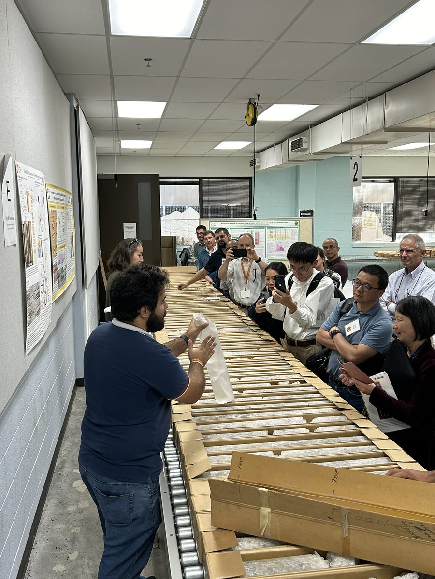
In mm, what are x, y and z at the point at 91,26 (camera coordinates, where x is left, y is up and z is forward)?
(910, 1897, 3361)

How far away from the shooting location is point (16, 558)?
225cm

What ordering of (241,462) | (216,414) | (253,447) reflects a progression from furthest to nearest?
(216,414), (253,447), (241,462)

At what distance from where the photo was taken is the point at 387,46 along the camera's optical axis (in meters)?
3.94

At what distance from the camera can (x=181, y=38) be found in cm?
363

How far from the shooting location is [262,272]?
492cm

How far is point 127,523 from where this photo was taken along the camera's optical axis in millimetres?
1826

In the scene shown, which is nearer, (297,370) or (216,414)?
(216,414)

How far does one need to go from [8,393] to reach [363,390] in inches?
64.7

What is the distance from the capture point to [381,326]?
2672mm

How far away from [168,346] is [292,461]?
3.48ft

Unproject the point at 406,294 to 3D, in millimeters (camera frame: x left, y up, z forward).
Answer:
(-1855, -50, 4578)

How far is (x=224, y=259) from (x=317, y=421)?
10.8ft

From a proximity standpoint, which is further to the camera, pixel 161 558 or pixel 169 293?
pixel 169 293

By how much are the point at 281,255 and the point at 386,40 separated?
5658 millimetres

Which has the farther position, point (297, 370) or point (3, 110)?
point (297, 370)

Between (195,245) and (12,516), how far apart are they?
7134 mm

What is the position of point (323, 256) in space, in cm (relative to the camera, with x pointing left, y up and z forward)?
(-111, 35, 487)

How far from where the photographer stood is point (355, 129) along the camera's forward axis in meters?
6.26

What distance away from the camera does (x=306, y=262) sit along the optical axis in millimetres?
3330

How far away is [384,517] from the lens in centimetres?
120

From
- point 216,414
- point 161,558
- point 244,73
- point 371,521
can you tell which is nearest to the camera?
point 371,521

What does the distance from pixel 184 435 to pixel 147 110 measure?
5.39 meters
